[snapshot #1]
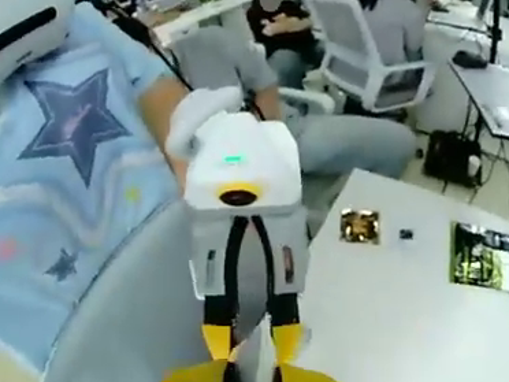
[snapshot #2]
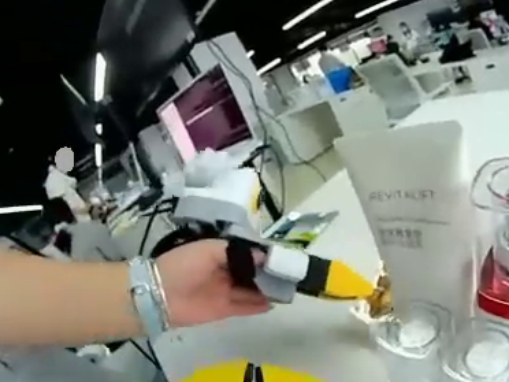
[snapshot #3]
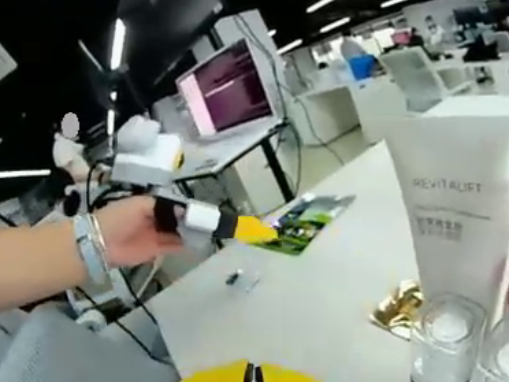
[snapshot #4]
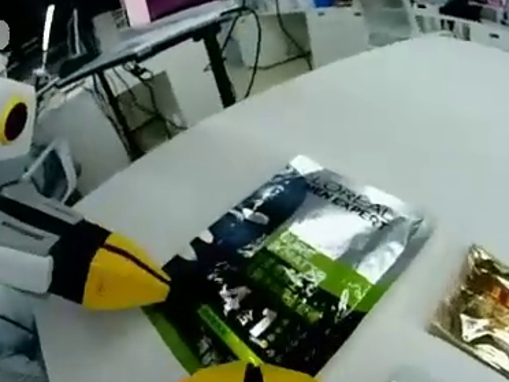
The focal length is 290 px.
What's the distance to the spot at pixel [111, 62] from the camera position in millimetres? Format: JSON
{"value_mm": 378}
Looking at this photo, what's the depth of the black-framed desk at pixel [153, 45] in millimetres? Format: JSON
{"value_mm": 372}
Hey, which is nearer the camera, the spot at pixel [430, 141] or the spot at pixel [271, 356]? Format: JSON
{"value": "spot at pixel [271, 356]"}
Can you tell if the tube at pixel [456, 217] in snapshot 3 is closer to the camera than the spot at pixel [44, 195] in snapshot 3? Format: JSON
{"value": true}
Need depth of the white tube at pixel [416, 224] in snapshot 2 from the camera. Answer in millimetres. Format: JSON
{"value_mm": 105}
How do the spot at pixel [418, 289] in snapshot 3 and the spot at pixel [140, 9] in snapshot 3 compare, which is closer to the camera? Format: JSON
{"value": "spot at pixel [418, 289] in snapshot 3"}
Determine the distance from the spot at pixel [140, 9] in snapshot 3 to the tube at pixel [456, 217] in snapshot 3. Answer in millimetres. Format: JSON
{"value_mm": 971}
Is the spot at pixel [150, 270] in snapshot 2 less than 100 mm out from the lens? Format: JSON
{"value": false}
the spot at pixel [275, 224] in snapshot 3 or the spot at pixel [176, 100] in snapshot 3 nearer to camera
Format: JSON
{"value": "spot at pixel [275, 224] in snapshot 3"}
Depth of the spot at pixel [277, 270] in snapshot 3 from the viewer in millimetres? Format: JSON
{"value_mm": 381}
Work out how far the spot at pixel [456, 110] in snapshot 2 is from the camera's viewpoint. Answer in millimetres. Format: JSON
{"value_mm": 700}
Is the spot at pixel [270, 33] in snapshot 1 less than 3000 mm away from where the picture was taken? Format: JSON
{"value": true}
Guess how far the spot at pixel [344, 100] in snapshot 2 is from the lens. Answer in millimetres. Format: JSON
{"value_mm": 2738}
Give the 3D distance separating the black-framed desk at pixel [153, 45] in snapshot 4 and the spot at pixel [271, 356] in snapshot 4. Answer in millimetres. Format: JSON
{"value_mm": 419}
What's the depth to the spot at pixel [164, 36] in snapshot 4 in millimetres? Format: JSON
{"value_mm": 389}
